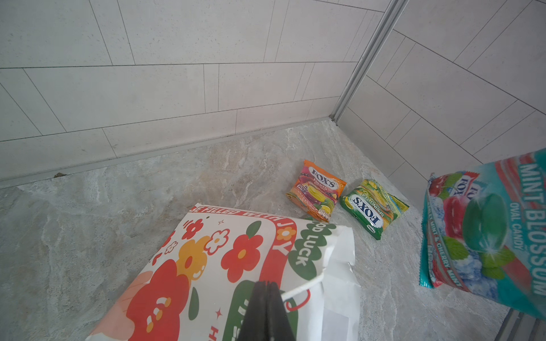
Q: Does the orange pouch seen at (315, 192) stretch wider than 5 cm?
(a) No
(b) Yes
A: b
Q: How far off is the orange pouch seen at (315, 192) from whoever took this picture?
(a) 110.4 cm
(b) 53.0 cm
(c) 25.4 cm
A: b
